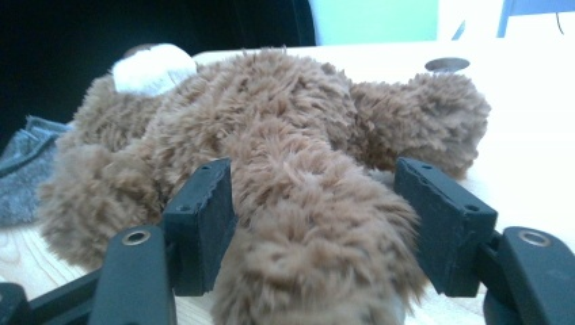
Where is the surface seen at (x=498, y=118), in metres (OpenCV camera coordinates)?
(0.185, -0.038, 0.257)

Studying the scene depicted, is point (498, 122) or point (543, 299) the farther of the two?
point (498, 122)

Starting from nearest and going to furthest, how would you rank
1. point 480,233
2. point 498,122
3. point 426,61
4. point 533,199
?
point 480,233 → point 533,199 → point 498,122 → point 426,61

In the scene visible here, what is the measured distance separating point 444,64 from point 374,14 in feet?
3.972

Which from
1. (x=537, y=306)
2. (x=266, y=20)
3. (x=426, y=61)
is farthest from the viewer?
(x=266, y=20)

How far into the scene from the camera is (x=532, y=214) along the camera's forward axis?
176 mm

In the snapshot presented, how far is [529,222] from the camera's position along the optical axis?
0.172m

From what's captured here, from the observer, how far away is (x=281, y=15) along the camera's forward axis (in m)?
1.309

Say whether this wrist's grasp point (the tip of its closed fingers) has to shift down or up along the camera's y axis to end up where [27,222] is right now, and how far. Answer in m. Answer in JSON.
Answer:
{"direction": "down", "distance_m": 0.054}

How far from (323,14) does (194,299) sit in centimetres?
150.9

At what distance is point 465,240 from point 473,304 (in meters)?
0.105

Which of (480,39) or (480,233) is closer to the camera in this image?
(480,233)

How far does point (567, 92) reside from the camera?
0.866ft

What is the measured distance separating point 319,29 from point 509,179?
1447 mm

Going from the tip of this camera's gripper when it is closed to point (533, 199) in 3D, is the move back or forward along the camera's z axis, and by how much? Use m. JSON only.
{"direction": "forward", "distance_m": 0.072}

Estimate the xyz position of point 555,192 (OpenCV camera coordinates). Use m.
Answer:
(0.169, 0.019, 0.184)

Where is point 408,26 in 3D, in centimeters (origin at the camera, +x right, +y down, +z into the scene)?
(59.0, -65.9, 141.9)

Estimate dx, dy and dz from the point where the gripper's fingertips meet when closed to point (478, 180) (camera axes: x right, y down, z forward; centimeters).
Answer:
(12.5, 0.7, 9.3)

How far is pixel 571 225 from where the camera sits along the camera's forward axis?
16.5 centimetres

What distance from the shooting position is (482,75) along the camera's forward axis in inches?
12.79

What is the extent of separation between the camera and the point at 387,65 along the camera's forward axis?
40.1 centimetres

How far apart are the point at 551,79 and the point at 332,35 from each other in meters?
1.325

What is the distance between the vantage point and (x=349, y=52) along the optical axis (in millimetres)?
481

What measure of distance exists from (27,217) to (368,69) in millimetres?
429

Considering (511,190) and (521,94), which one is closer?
(511,190)

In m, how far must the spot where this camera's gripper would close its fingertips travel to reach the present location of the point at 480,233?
0.058

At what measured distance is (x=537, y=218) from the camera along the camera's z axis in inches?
6.81
